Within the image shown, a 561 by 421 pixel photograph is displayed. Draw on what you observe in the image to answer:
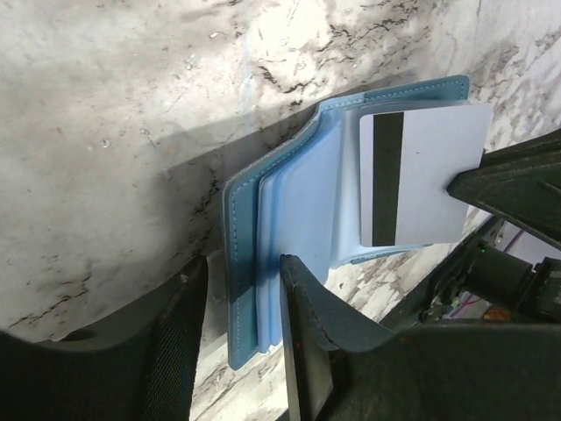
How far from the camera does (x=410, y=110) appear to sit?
16.8 centimetres

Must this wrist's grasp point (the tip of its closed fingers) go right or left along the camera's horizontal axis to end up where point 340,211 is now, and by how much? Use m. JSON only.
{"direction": "right", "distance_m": 0.045}

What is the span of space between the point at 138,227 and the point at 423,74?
18.6cm

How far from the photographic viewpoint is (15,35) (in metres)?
0.083

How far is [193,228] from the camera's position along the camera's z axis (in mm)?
145

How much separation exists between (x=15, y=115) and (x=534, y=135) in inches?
22.21

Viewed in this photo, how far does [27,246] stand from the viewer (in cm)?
10.3

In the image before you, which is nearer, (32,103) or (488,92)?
(32,103)

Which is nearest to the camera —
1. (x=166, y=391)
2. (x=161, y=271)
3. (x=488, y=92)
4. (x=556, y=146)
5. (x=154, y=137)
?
(x=166, y=391)

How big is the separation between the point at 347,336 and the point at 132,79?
0.292 feet

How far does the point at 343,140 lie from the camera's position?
173 mm

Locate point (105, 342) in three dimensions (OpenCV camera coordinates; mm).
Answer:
(-30, 23, 63)

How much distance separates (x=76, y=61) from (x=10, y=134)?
0.96 inches

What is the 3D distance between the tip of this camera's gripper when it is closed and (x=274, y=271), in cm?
1.3

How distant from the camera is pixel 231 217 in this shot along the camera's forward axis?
128 mm

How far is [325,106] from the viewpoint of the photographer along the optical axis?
16.9 centimetres

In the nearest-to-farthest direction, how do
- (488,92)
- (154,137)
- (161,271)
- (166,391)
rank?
(166,391) → (154,137) → (161,271) → (488,92)

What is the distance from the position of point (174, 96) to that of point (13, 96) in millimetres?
44

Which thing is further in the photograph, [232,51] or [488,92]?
[488,92]

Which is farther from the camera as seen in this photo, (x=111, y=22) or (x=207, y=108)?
(x=207, y=108)

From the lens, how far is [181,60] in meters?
0.114

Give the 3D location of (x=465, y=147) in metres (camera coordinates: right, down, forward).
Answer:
(0.084, -0.028, 0.177)

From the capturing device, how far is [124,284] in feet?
0.431

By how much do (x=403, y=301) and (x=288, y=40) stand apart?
0.304m

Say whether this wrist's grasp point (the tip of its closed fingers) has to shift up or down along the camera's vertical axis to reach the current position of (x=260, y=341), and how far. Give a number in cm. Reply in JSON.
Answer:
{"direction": "down", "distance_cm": 3.7}

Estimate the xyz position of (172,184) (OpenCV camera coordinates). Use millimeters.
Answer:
(-38, -9, 130)

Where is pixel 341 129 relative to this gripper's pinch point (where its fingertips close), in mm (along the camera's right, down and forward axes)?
(41, -56, 21)
